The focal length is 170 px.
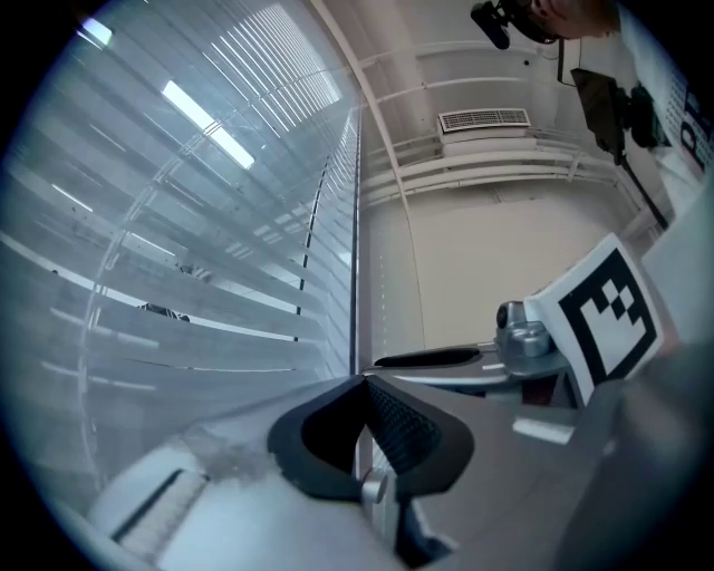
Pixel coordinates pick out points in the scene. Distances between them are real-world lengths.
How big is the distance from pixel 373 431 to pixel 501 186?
8.988 ft

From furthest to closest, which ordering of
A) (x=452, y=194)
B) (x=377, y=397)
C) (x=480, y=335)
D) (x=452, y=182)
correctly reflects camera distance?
(x=452, y=194)
(x=452, y=182)
(x=480, y=335)
(x=377, y=397)

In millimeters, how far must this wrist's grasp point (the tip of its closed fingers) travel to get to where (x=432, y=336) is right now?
1477

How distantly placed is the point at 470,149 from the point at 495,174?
392 millimetres

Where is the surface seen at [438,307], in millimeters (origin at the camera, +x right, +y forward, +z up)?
(727, 1459, -185)

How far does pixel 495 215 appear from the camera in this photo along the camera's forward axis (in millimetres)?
1526

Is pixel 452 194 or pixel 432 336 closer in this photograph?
pixel 432 336

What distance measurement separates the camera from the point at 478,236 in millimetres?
1538

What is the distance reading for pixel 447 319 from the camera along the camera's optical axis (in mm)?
1392

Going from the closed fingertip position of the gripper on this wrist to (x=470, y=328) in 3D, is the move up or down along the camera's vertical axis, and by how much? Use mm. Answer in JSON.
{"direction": "down", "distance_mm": 306}

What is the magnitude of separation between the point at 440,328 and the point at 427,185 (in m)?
1.49

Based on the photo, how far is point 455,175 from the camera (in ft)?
4.71

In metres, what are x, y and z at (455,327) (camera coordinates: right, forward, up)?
(0.841, 1.342, -0.353)

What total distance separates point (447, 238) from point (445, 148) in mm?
949

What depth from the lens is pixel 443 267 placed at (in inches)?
62.10

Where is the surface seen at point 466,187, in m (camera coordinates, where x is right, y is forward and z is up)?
(1.394, 1.790, 1.300)

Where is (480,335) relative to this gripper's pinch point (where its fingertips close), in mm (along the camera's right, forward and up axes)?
(1025, 1128, -359)

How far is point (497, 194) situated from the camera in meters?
1.60

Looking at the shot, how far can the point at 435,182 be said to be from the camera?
1547 mm

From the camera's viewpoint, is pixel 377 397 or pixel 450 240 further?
pixel 450 240

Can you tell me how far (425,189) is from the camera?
5.368 ft

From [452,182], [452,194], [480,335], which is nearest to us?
[480,335]

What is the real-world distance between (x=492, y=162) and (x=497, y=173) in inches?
5.07

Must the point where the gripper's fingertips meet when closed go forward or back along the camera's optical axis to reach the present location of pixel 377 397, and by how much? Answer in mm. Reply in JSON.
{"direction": "back", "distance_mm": 36}

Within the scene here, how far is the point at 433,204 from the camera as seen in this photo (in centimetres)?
189.5

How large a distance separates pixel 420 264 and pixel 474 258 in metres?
0.56
